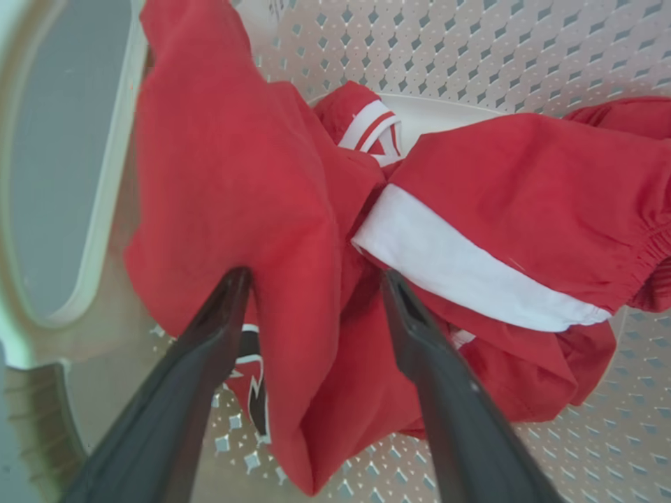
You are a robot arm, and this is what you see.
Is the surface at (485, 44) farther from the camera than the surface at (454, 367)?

Yes.

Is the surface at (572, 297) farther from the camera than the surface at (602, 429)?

No.

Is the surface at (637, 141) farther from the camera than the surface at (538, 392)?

No.

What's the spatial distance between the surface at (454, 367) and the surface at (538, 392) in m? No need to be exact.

0.15 metres.

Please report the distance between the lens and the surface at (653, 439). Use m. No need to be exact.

0.17 metres.

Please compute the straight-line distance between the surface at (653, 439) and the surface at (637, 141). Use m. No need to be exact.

0.15 metres.

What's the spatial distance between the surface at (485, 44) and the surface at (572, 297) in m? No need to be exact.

0.14 metres.

